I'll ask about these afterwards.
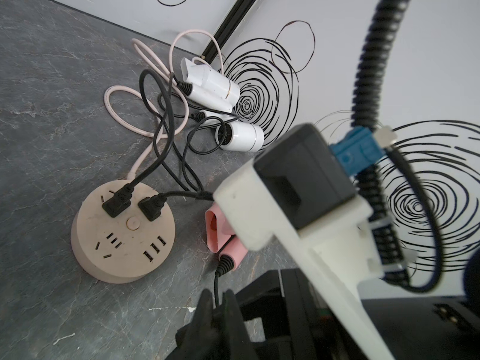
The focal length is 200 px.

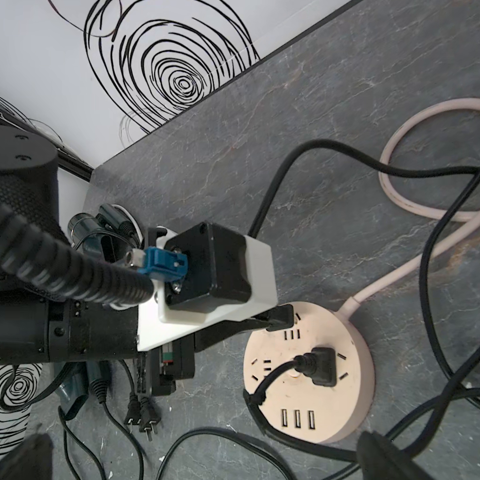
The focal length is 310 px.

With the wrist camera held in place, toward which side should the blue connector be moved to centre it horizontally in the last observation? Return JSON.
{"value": "right"}
